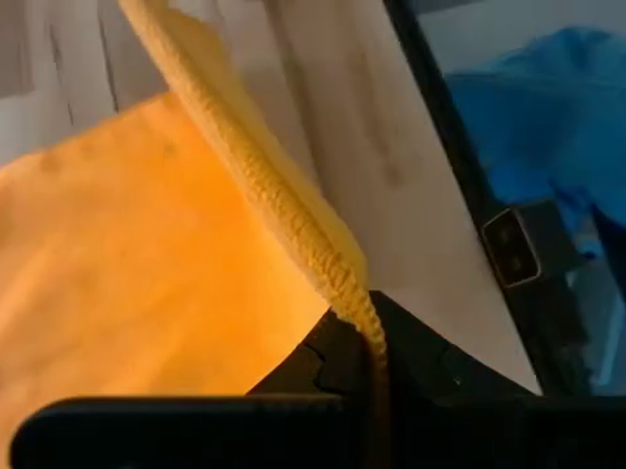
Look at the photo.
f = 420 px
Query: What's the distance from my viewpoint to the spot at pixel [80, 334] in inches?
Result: 10.4
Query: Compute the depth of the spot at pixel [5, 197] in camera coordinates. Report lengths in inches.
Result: 11.8
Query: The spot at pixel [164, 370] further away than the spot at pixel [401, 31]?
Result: No.
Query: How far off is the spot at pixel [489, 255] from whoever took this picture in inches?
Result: 11.1
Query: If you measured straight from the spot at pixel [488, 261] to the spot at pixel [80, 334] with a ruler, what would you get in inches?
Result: 10.5
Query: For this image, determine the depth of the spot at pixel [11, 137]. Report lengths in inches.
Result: 12.5
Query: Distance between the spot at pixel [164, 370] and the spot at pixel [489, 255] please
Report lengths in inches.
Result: 8.6
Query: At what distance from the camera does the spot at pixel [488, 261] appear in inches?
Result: 11.1
